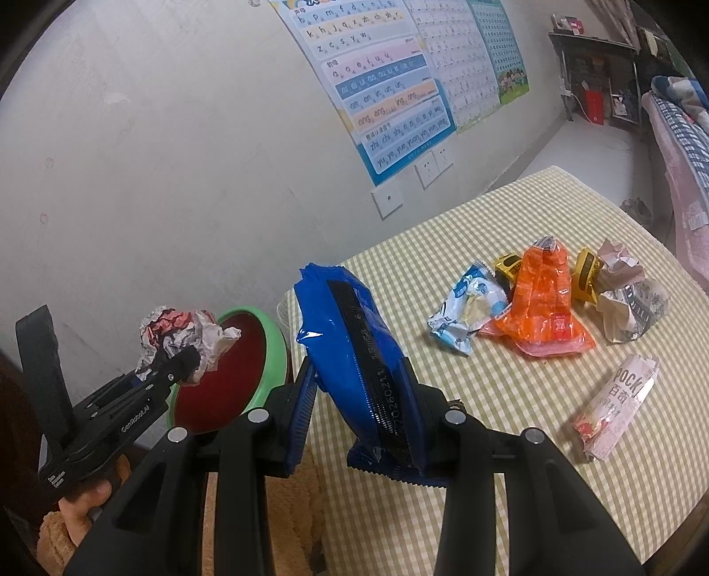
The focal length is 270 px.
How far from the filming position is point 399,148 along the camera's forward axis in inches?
25.96

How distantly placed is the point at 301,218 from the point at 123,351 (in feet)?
1.770

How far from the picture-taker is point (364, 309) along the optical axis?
0.421ft

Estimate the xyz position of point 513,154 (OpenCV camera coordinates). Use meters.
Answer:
(0.745, -0.684, 0.994)

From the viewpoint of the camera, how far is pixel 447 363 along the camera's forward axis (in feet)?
0.848

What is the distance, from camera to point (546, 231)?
29.6 centimetres

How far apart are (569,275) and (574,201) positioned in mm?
208

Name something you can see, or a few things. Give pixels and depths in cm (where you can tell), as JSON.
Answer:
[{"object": "paper wad", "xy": [177, 328], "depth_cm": 18.8}, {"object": "blue snack wrapper", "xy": [350, 336], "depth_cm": 11.6}, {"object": "checked tablecloth", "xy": [487, 391], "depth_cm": 22.3}, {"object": "orange bag", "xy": [540, 301], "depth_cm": 21.5}, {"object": "pink Pocky packet", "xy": [616, 407]}, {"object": "light blue wrapper", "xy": [469, 310], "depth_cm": 25.2}]

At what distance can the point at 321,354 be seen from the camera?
112mm

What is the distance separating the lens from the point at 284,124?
476 mm

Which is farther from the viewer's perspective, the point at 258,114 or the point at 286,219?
the point at 286,219

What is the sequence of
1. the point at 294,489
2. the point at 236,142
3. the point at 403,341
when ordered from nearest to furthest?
the point at 294,489 < the point at 403,341 < the point at 236,142

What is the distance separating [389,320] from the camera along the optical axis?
0.323 metres

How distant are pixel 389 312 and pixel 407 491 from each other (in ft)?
0.673

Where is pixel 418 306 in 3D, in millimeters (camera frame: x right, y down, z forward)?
(76, 8, 318)

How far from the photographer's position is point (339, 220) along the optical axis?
2.176 ft

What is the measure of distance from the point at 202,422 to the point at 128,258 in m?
0.353

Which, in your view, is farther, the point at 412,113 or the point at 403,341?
the point at 412,113
